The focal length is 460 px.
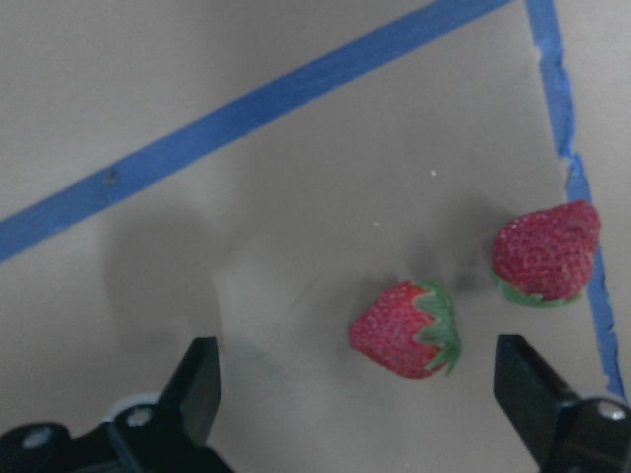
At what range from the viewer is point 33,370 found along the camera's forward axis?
139mm

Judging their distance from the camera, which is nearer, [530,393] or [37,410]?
[530,393]

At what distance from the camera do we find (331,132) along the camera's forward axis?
14.0 cm

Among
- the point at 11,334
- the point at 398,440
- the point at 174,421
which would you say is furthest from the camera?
the point at 398,440

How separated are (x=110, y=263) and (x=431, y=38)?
0.381 feet

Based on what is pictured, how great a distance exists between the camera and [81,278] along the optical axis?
13.4cm

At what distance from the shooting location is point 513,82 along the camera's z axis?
0.491 feet

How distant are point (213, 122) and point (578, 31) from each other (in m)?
0.121

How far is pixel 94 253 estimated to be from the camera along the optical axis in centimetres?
13.3

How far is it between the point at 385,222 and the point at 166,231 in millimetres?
70

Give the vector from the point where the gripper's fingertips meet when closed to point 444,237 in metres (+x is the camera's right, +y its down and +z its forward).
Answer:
(0.031, -0.038, 0.003)

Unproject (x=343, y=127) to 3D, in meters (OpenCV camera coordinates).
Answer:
(0.006, -0.033, 0.140)

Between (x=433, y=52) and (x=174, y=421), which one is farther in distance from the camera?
(x=433, y=52)

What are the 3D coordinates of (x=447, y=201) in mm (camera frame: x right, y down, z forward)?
(42, -11, 157)

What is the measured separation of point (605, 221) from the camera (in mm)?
179

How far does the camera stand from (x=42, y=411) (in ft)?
0.471

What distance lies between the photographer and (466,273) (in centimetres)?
16.9

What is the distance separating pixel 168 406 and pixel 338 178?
80mm

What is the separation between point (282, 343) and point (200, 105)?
0.082 meters

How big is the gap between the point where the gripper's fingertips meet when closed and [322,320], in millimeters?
15

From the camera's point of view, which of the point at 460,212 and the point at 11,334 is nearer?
the point at 11,334

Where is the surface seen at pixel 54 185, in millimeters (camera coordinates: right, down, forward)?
(-73, -13, 125)

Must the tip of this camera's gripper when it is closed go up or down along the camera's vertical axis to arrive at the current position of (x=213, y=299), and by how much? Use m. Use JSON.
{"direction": "up", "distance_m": 0.018}

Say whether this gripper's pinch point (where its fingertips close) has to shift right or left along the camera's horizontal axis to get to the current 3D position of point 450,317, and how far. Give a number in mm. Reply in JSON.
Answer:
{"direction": "right", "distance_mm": 28}

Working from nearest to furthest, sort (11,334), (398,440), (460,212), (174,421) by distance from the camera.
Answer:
(174,421) < (11,334) < (460,212) < (398,440)

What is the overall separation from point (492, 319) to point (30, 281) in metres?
0.158

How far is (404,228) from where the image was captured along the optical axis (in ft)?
0.513
